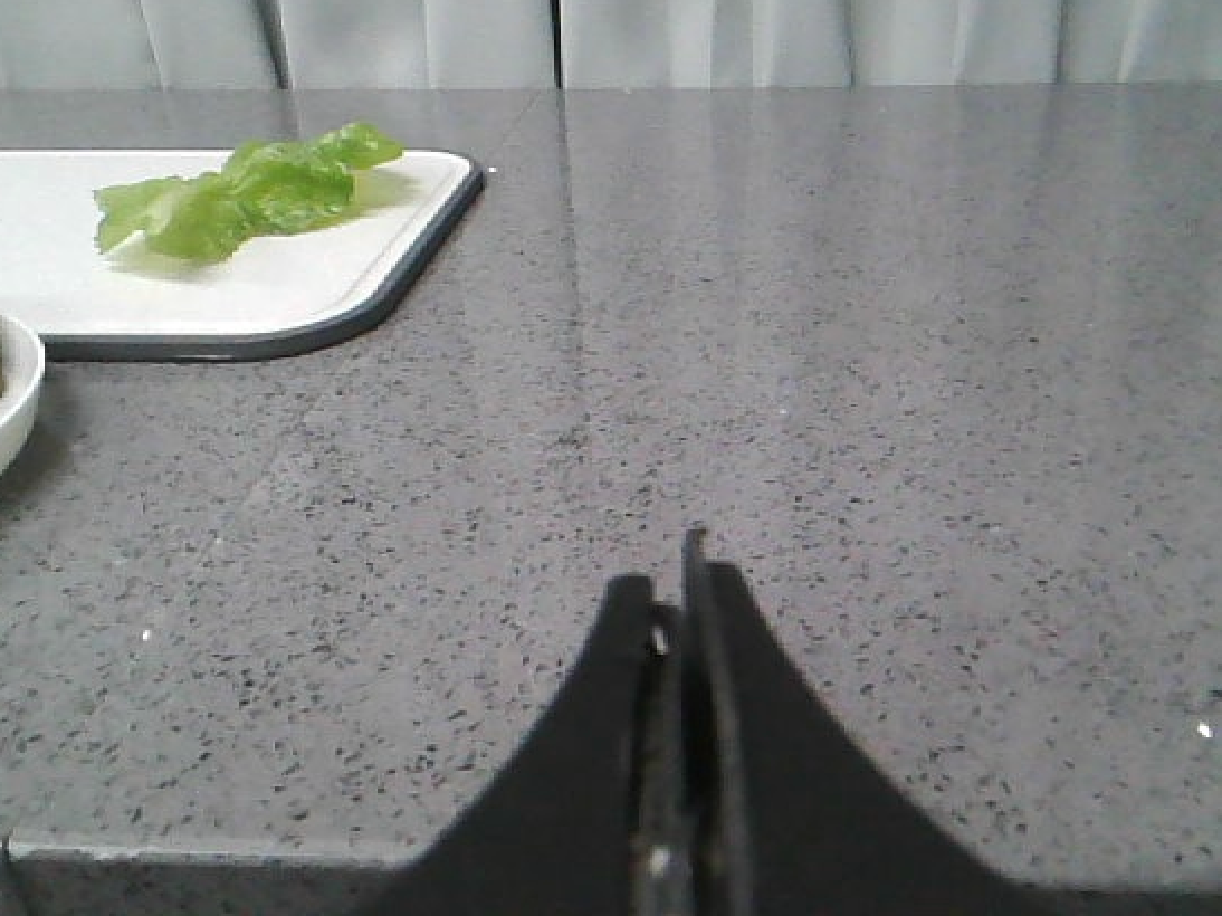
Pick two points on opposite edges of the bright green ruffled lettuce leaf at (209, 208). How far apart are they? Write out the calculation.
Actual span ≈ 14.4 cm
Edge pixels: (97, 245), (401, 147)
Apparent span = √((401 - 97)² + (245 - 147)²) = 319 px
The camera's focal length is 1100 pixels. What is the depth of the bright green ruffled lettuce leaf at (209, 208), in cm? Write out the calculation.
Depth = focal length · actual span / apparent span = 1100 · 14.4 / 319 = 49.7 cm
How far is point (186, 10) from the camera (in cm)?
75.3
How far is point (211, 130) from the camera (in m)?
0.665
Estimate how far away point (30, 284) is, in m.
0.429
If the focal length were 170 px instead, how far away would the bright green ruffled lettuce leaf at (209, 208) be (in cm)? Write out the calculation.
Depth = focal length · actual span / apparent span = 170 · 14.4 / 319 = 7.7 cm
